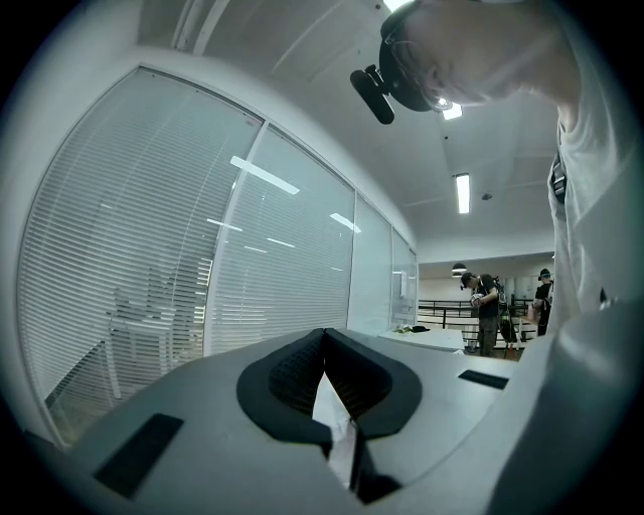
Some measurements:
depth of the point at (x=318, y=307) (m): 1.14
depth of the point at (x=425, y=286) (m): 4.26
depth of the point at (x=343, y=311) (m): 1.37
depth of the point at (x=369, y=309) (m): 1.75
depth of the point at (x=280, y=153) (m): 1.00
